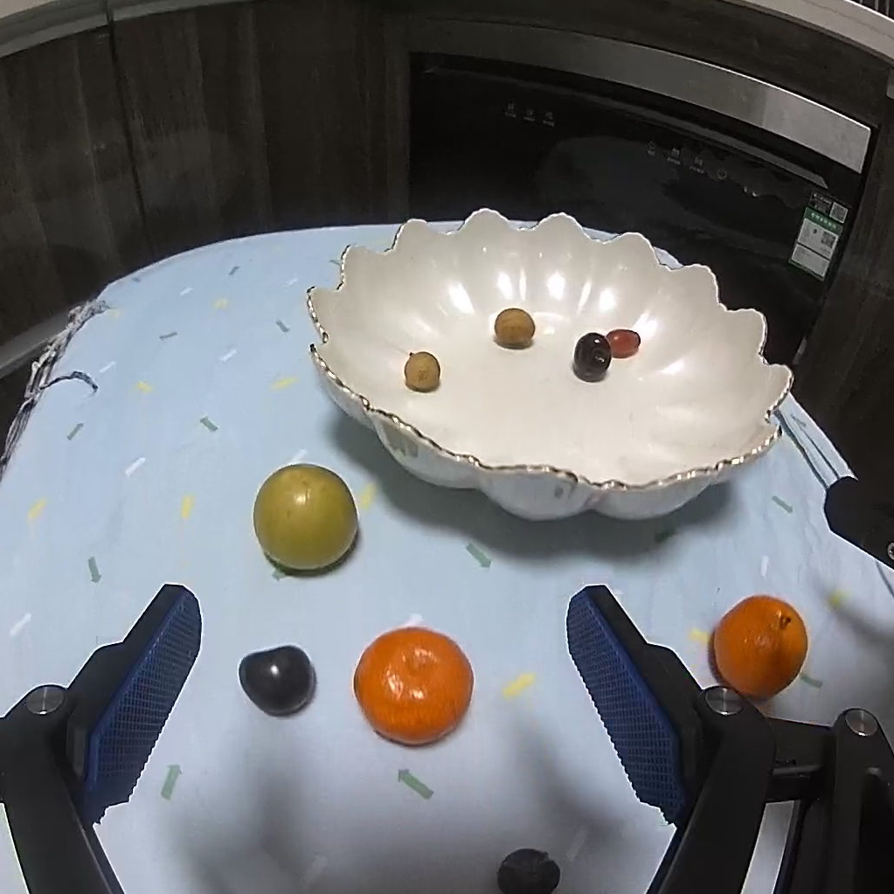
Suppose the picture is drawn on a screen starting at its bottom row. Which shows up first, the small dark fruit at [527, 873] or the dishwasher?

The small dark fruit.

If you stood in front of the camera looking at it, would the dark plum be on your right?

Yes.

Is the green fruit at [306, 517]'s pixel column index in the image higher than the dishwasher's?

No.

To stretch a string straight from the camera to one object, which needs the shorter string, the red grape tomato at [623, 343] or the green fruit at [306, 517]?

The green fruit.

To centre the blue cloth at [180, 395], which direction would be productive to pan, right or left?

Left.

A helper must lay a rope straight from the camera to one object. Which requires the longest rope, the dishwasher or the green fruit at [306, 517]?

The dishwasher.

